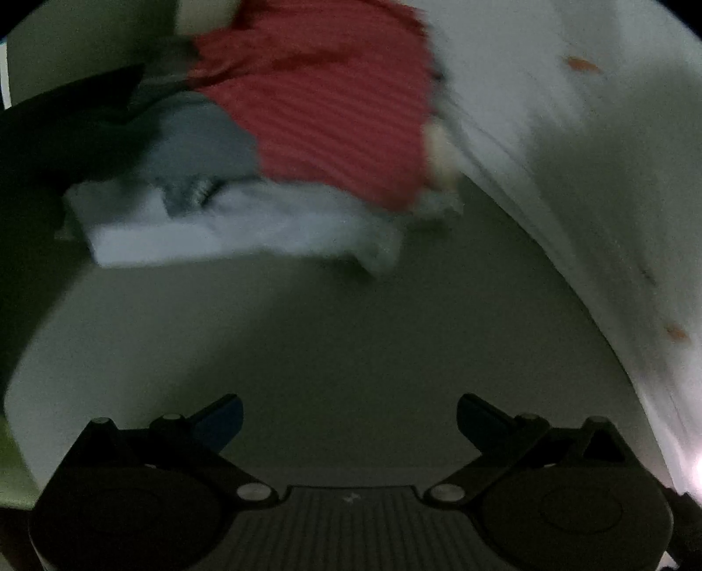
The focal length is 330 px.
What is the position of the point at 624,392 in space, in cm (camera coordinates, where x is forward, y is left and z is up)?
(41.0, -47.1, -12.1)

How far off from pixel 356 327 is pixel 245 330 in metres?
0.10

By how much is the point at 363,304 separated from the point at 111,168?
269mm

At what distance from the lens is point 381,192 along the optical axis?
292 millimetres

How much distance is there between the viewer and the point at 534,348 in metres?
0.36

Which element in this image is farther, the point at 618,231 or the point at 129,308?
the point at 618,231

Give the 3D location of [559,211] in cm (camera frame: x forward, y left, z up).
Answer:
(46.5, -36.2, 19.3)

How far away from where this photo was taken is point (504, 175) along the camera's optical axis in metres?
0.50

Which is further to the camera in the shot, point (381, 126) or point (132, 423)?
point (381, 126)

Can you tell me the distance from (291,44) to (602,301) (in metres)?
0.60

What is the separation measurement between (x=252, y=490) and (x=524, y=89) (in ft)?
2.03

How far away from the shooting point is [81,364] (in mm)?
185

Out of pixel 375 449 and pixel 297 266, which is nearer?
pixel 375 449

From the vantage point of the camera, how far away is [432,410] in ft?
0.90

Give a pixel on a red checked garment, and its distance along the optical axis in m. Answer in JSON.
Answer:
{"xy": [324, 110], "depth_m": 0.247}

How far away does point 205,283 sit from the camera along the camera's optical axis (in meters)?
0.26

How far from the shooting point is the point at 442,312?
33.1 centimetres

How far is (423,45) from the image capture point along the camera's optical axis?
0.26 metres
